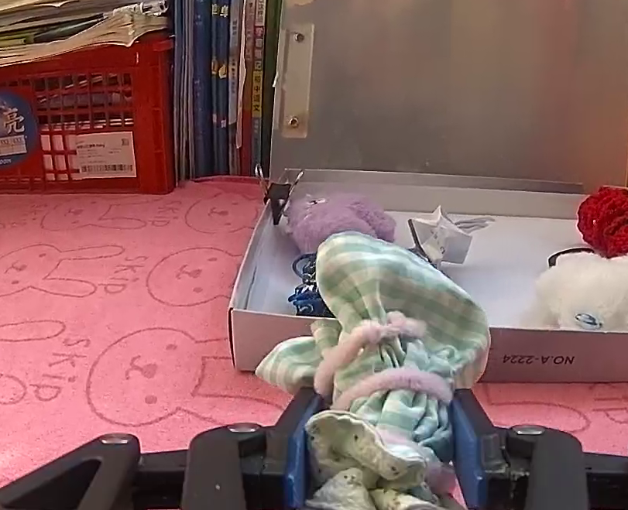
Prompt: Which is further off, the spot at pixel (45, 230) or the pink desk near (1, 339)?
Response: the spot at pixel (45, 230)

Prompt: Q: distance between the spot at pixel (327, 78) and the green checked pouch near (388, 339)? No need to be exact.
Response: approximately 15 inches

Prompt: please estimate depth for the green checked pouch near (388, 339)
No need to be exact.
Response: approximately 6 inches

